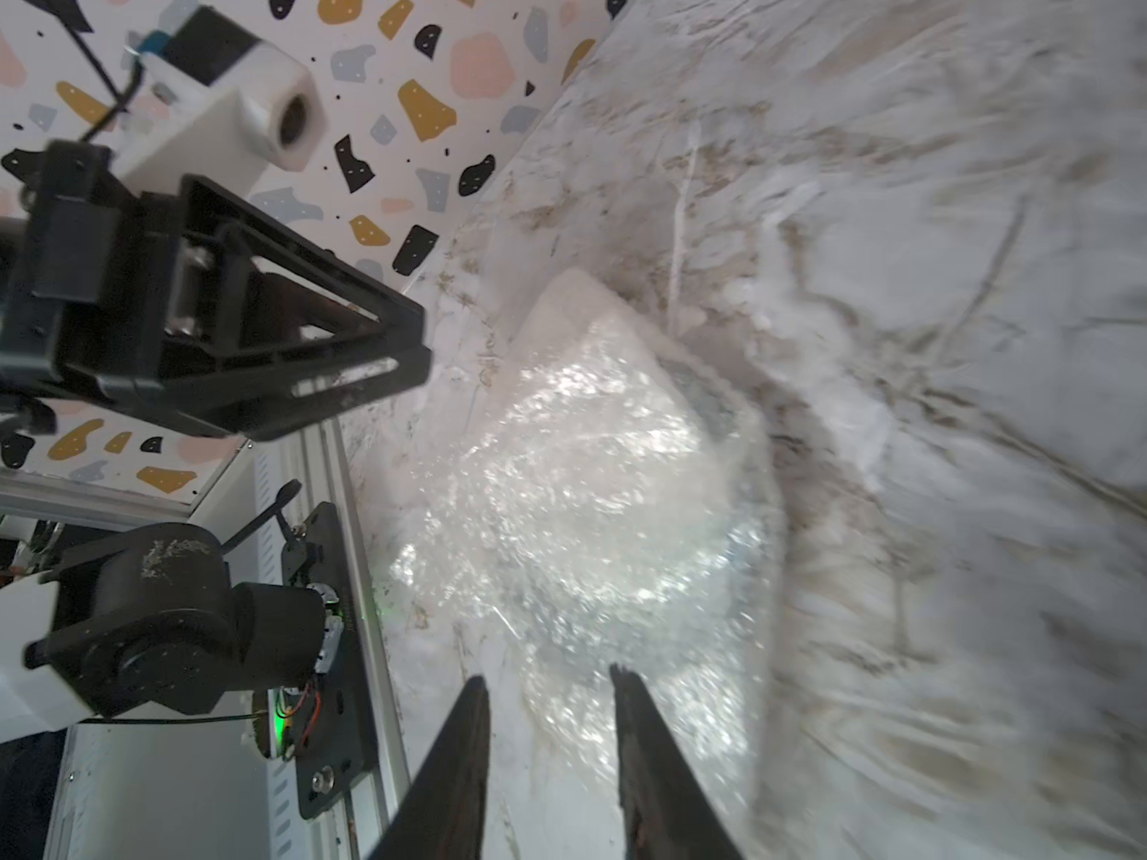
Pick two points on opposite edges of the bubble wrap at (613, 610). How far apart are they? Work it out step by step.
Physical size ~ 17.8 cm
Endpoints: (544, 730), (739, 396)
Size in the image = sqrt((739 - 544)**2 + (730 - 396)**2) = 387 px
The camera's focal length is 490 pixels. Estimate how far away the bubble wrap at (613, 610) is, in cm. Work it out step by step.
Distance from the camera = focal length * physical size / size in the image = 490 * 17.8 / 387 = 22.5 cm
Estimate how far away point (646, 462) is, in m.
0.20
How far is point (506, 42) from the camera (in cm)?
44.9
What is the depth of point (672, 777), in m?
0.07
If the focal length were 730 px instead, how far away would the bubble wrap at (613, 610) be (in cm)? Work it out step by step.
Distance from the camera = focal length * physical size / size in the image = 730 * 17.8 / 387 = 33.6 cm
